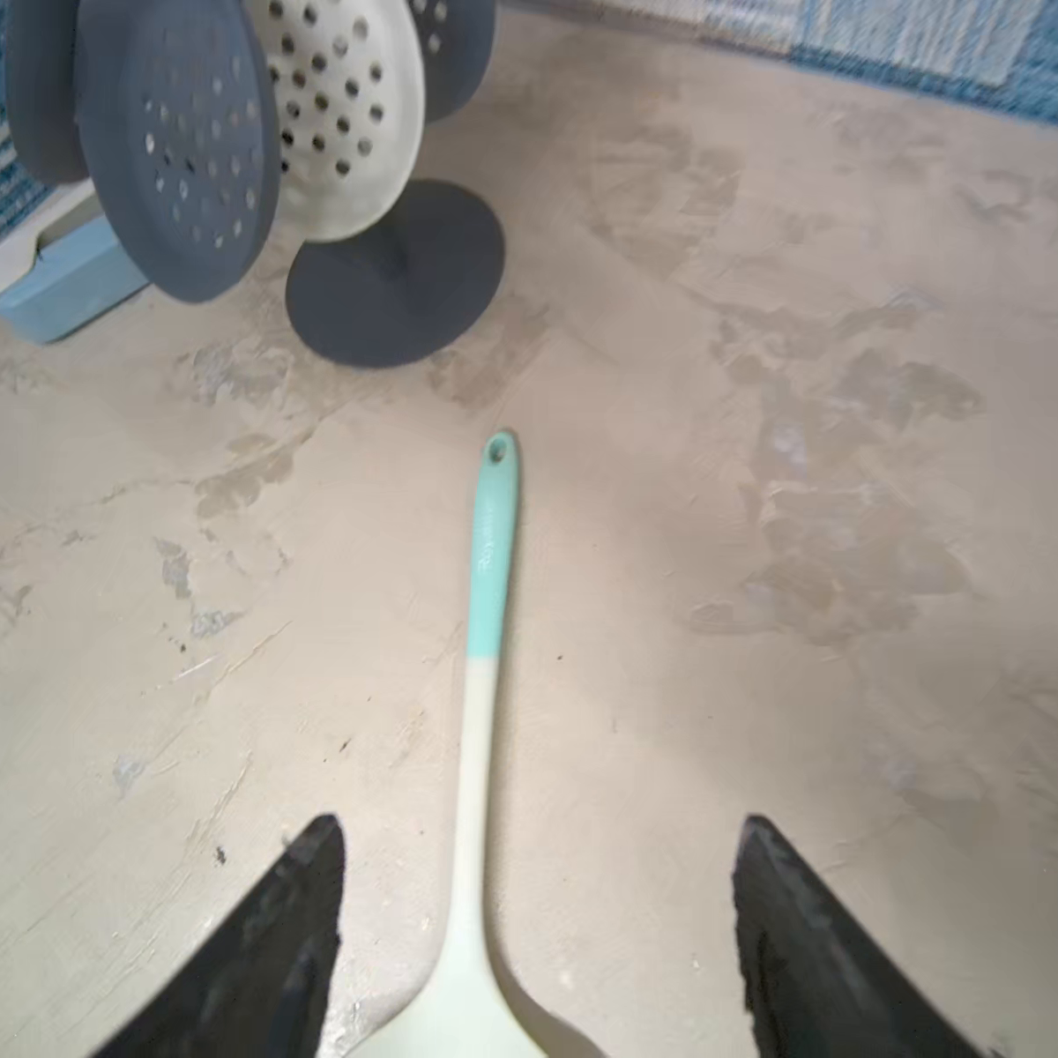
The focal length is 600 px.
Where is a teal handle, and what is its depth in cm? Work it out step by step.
Location: (499, 468)
Opposite edges: (481, 658), (503, 431)
Size in the image = √((503 - 481)² + (658 - 431)²) = 228 px
Actual size ≈ 10.9 cm
Distance from the camera = focal length × actual size / size in the image = 600 × 10.9 / 228 = 28.7 cm
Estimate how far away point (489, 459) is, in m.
0.300
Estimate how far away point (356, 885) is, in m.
0.245
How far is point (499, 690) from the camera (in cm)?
26.6
